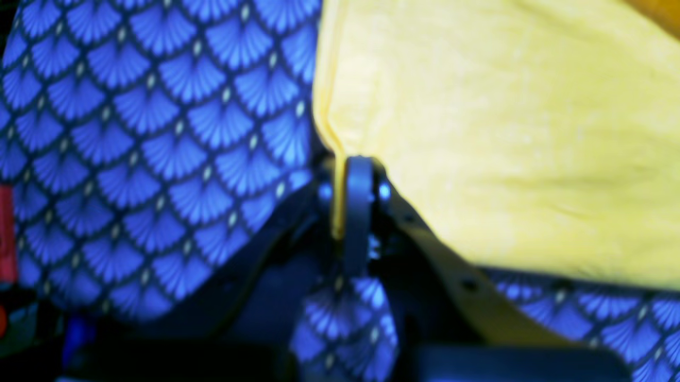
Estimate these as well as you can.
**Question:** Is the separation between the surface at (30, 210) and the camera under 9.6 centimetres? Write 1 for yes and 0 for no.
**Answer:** 0

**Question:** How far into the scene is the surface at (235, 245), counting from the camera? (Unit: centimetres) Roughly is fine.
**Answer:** Roughly 14 centimetres

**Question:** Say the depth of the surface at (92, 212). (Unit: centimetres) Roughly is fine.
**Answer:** Roughly 15 centimetres

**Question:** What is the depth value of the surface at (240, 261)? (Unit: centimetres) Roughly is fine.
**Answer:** Roughly 7 centimetres

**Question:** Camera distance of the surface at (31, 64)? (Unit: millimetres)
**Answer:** Roughly 146 millimetres

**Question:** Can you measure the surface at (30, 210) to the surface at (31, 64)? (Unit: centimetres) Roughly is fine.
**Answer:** Roughly 8 centimetres

